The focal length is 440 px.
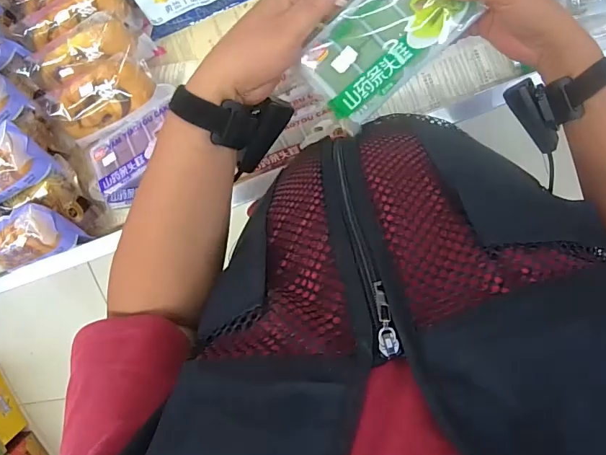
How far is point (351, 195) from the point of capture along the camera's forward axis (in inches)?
11.28

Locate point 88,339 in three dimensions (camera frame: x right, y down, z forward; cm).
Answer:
(-16.3, 9.1, 30.6)

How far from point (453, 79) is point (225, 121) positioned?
35.9 centimetres

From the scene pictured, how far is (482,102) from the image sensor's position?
0.531m

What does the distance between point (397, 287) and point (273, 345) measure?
2.78 inches

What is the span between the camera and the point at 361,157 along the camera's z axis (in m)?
0.318

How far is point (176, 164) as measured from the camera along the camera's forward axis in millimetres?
319

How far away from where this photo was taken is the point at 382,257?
0.243 meters

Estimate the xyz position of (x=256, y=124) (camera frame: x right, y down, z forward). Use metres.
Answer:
(-0.039, -0.087, 0.369)

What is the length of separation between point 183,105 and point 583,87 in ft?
1.060

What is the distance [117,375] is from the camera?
0.266 m

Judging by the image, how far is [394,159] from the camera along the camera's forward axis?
30.6cm

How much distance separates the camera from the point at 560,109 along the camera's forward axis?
315 mm

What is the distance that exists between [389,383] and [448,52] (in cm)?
48.4

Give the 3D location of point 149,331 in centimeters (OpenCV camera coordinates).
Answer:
(-10.9, 7.6, 29.8)

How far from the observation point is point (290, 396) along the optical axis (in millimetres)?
194
